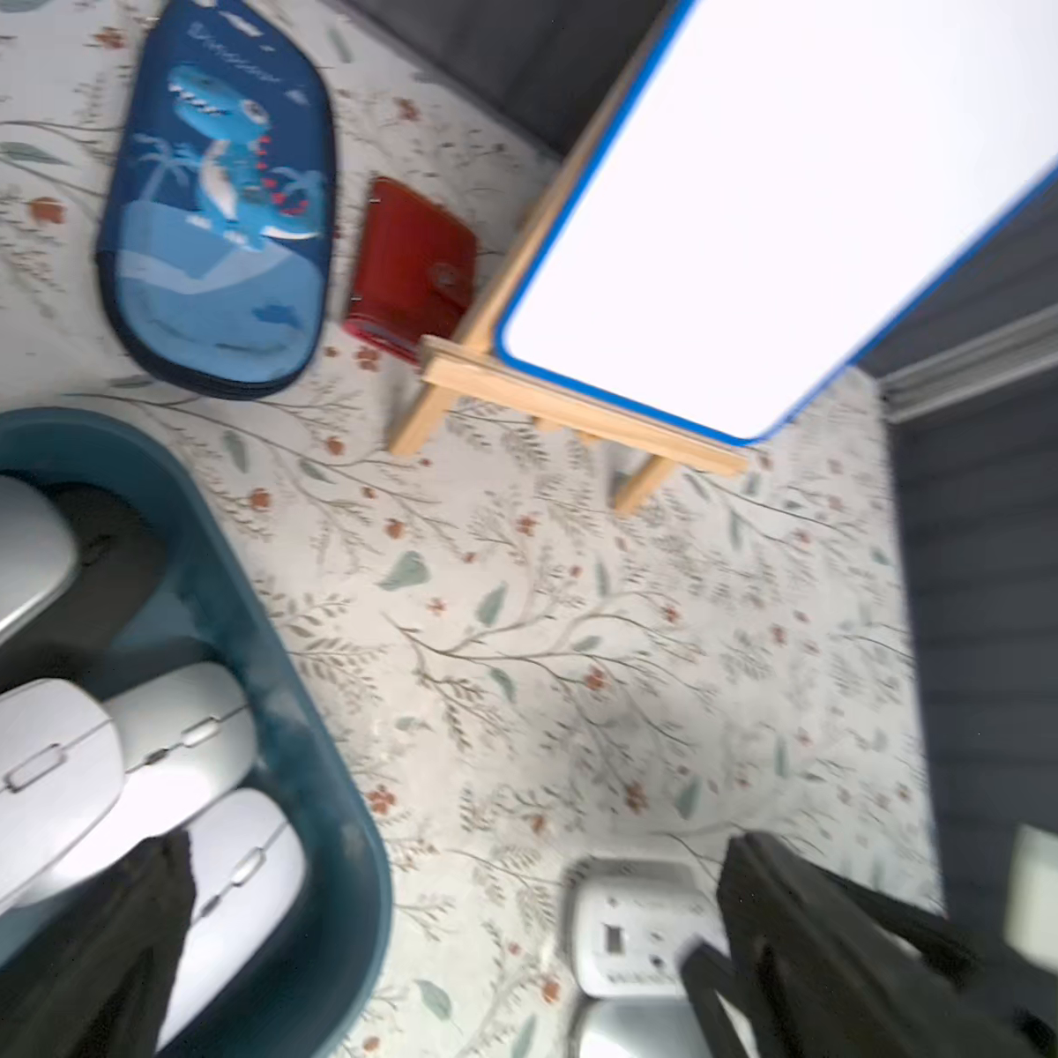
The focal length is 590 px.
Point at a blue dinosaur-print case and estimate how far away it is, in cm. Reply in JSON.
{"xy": [222, 196], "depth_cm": 29.7}
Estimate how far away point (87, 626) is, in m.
0.240
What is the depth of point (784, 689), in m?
0.489
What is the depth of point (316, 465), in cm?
33.0
